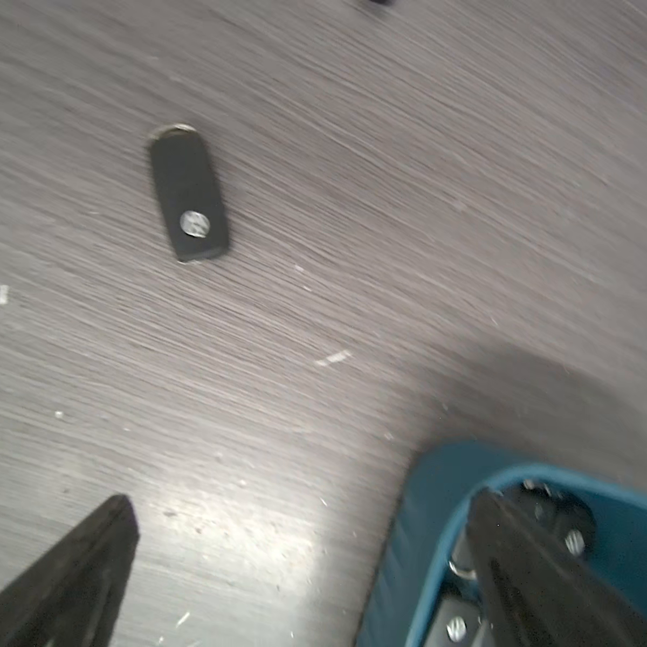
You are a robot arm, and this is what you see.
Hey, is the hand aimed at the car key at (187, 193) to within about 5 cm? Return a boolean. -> false
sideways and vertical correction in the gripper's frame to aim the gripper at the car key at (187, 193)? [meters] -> 0.057 m left and 0.054 m up
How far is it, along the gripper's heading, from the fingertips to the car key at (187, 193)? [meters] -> roughly 0.135 m
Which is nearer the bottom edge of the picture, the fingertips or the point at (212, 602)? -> the point at (212, 602)
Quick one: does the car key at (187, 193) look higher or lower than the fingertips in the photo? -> higher
